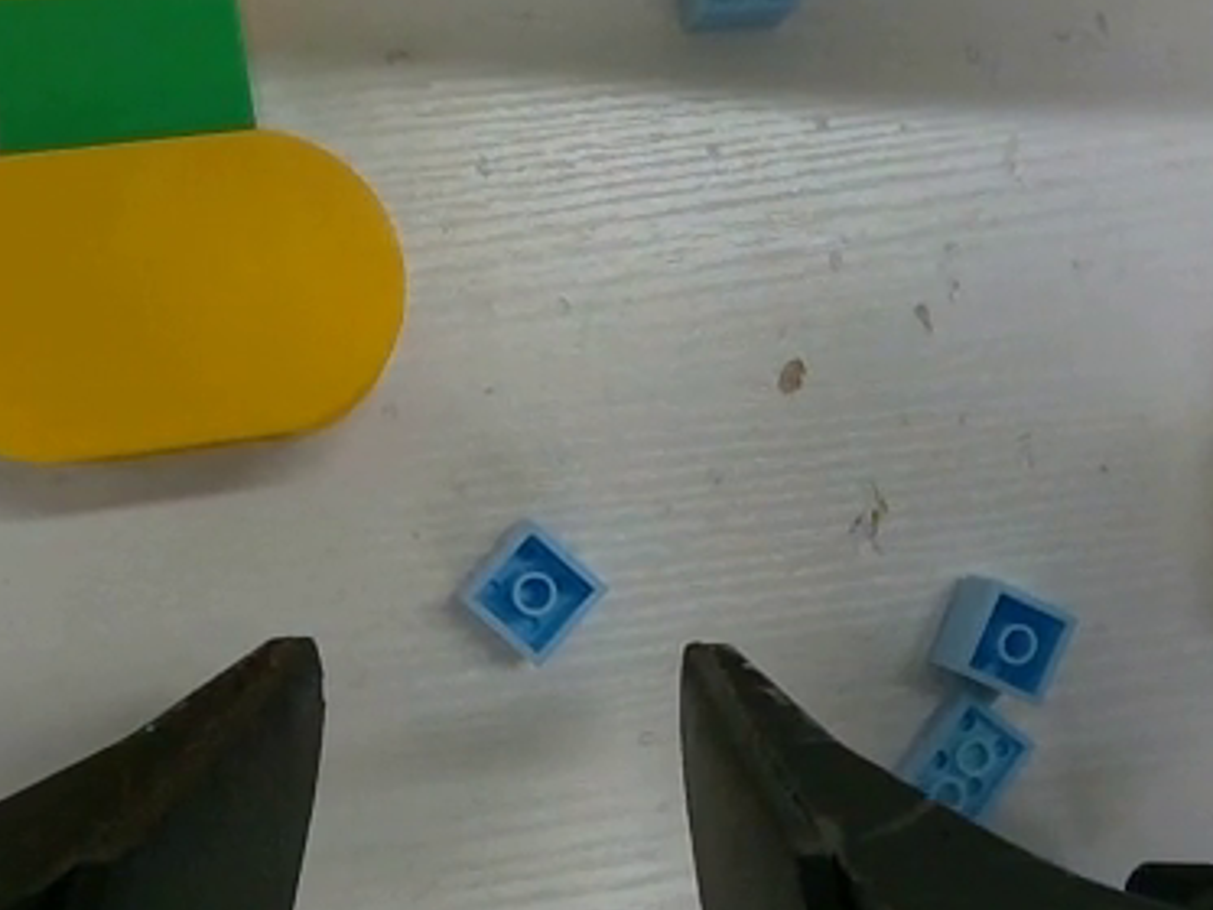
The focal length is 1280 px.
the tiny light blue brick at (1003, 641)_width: 0.019 m
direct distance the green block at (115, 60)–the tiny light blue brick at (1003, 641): 0.152 m
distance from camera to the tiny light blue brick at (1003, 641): 0.200 m
